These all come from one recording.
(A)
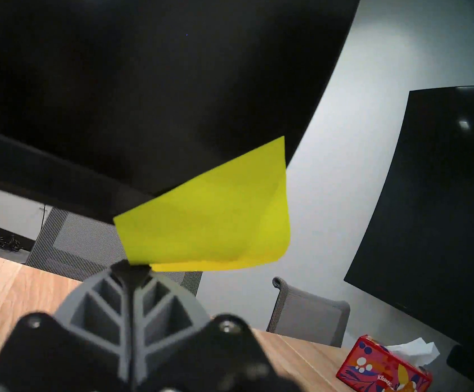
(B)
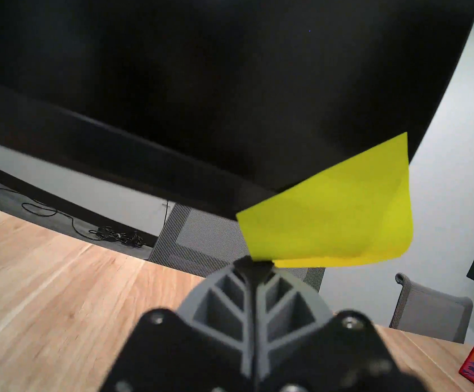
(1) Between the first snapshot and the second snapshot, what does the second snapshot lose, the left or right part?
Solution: right
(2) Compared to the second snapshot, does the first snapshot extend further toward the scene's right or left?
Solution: right
